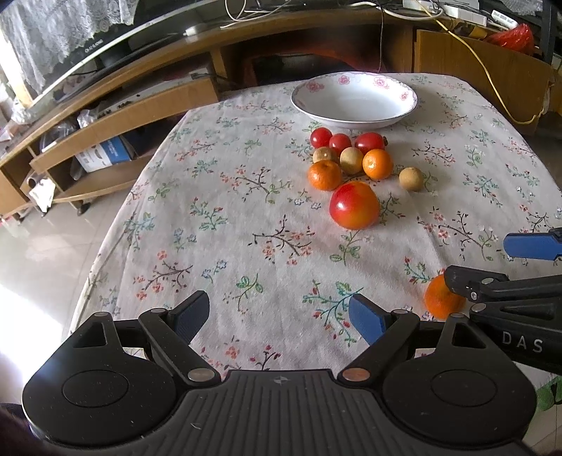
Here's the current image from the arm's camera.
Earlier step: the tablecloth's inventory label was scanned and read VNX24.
Q: Identify whichever of the floral cloth @ (228,228) and the wooden TV stand @ (123,116) lies farther from the camera.
A: wooden TV stand
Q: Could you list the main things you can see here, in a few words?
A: Fruits, white bowl, patterned tablecloth, wooden furniture, black gripper
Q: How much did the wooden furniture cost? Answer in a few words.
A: Can't tell from the photo
Q: Find the depth of the lone orange @ (441,298). (in centimeters) Digits only.
A: 15.6
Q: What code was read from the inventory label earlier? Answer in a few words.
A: VNX24
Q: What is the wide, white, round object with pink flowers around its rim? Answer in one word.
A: Bowl
